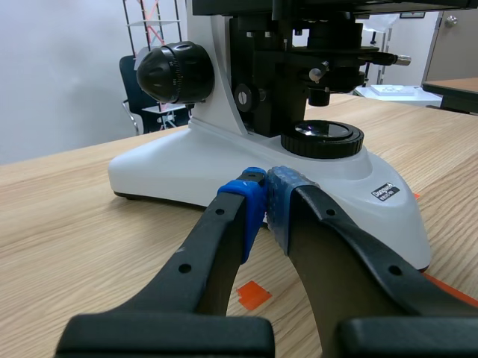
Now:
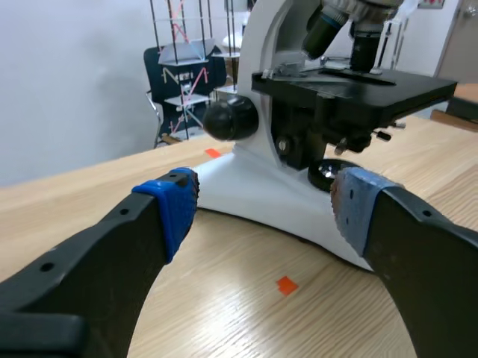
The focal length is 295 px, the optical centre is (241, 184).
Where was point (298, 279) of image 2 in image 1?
[271, 285]
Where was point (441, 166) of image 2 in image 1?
[449, 148]
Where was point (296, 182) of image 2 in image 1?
[265, 149]
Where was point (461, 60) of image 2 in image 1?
[447, 67]
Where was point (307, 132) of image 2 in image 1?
[275, 77]
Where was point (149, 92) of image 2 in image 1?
[126, 102]
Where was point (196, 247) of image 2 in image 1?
[129, 247]
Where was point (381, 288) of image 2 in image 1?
hidden
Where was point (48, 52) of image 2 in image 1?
[11, 57]
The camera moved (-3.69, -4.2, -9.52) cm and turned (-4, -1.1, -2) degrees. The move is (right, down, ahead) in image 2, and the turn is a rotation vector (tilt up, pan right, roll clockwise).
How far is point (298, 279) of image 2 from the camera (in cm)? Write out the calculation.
In image 1: (271, 285)
Lens distortion: small
With the camera's turn undone = (271, 285) rotated by (4, 1.1, 2) degrees = (273, 264)
Disparity in x = 273 - 298 = -25 px
Pixels from centre = 273 - 241 = 32 px
Depth = (focal length * move right - pixels from centre * move ahead) / disparity = (295 * (-3.69) - 32 * (-9.52)) / (-25) = (-1088.55 - (-304.64)) / (-25) = -783.91 / (-25) = 31.4 cm
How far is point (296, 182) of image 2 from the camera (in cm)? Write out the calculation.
In image 1: (265, 149)
Lens distortion: small
With the camera's turn undone = (265, 149) rotated by (4, 1.1, 2) degrees = (273, 129)
Disparity in y = 129 - 182 = -53 px
Pixels from centre = 129 - 184 = -55 px
Depth = (focal length * move down - pixels from centre * move ahead) / disparity = (295 * (-4.2) - (-55) * (-9.52)) / (-53) = (-1239 - 523.6) / (-53) = -1762.6 / (-53) = 33.3 cm
